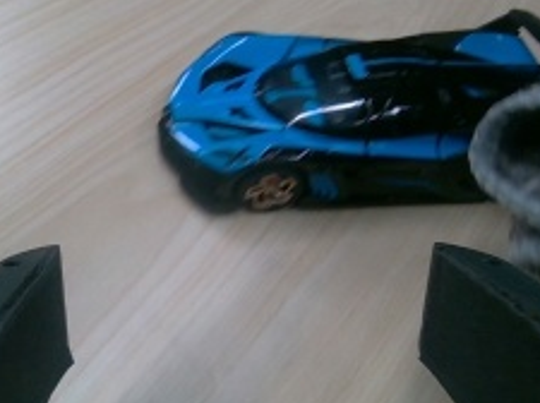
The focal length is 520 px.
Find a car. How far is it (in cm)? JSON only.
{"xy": [308, 118], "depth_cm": 17.0}
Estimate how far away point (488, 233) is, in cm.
18.1
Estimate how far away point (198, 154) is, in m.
0.169
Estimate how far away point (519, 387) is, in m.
0.069
